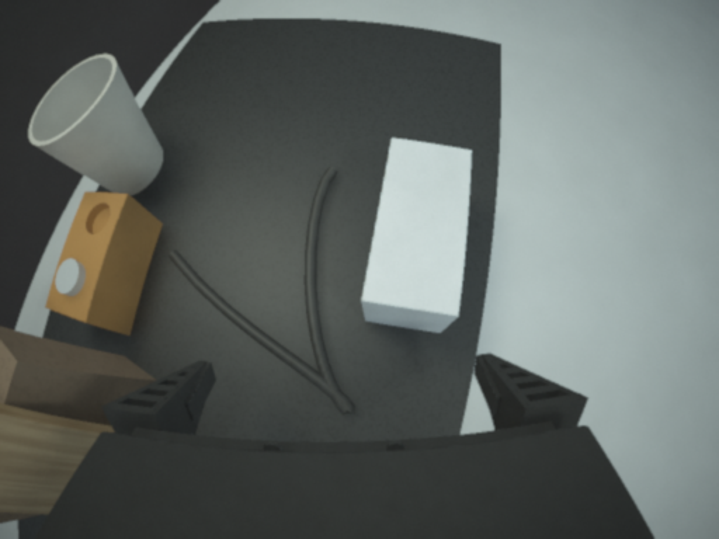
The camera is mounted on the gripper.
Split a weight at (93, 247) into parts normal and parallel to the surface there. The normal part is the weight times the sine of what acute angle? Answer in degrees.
90°.

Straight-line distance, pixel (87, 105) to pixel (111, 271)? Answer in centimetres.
13.1 centimeters.

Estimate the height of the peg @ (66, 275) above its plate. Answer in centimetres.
0.6 centimeters.

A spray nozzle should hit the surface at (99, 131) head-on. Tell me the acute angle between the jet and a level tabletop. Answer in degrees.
7°.

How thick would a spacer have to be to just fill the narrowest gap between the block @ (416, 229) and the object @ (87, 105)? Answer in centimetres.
16.2 centimeters.

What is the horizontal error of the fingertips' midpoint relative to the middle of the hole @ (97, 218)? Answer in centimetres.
16.9 centimeters.

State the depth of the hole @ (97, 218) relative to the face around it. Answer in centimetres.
0.7 centimeters.

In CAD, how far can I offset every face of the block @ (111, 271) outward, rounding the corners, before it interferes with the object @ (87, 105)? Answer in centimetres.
1.3 centimeters.

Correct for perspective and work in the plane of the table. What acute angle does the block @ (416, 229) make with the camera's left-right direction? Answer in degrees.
79°.

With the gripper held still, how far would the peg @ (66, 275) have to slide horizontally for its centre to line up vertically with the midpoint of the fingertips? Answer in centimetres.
16.4 centimeters.

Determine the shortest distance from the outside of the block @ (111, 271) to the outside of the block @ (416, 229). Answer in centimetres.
14.6 centimeters.

